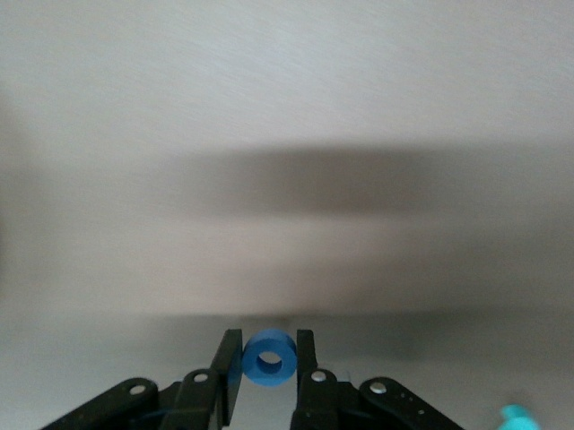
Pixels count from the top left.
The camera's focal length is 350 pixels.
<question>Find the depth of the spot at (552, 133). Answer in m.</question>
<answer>0.139 meters.</answer>
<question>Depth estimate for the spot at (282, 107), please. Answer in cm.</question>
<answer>14.5 centimeters.</answer>
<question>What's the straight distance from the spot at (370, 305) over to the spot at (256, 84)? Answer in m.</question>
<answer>0.113 meters.</answer>
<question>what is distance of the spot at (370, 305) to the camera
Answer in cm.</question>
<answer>16.7 centimeters.</answer>
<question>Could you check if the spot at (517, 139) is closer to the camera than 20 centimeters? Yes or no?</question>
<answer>Yes.</answer>
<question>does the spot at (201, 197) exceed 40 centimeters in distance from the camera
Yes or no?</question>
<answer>No.</answer>
